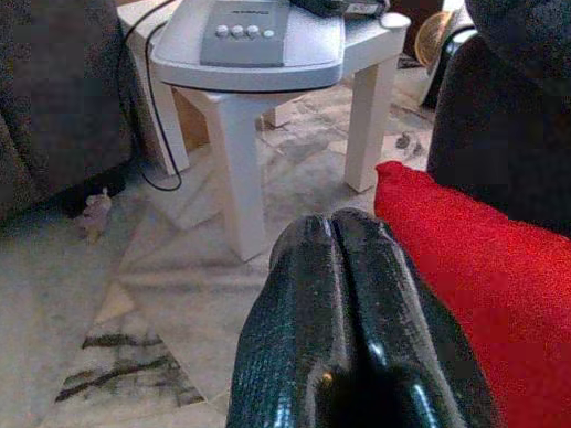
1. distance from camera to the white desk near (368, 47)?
~615 mm
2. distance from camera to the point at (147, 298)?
~736 mm
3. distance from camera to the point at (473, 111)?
~361 mm
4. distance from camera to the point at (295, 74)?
~487 mm
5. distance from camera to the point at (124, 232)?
~820 mm
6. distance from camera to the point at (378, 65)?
~664 mm
